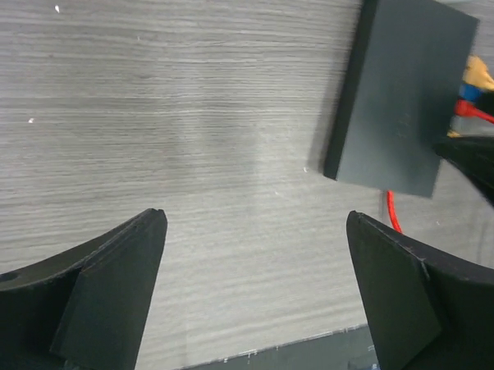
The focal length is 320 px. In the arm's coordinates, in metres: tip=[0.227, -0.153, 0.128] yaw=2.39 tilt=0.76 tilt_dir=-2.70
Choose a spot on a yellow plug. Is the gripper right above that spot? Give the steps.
Yellow plug: at (477, 76)
Where the gripper would land: (210, 176)
Offset right in the image ≈ 0.238 m
Offset up in the image ≈ 0.083 m
Image right, in the arm's axes = (cos(yaw), sin(yaw)) = (cos(2.39), sin(2.39)) = (-0.731, 0.683)
Image up, in the arm's axes = (-sin(yaw), cos(yaw)) = (-0.683, -0.731)
Move = offset right × image right + offset up × image up = 0.238 × (-0.731, 0.683) + 0.083 × (-0.683, -0.731) = (-0.231, 0.102) m
New position = tip + move = (0.227, -0.153) + (-0.231, 0.102) = (-0.004, -0.051) m
Distance to move = √((-0.231)² + 0.102²) = 0.253 m
Lined up (within 0.02 m)? 0.253 ≥ 0.02, so no
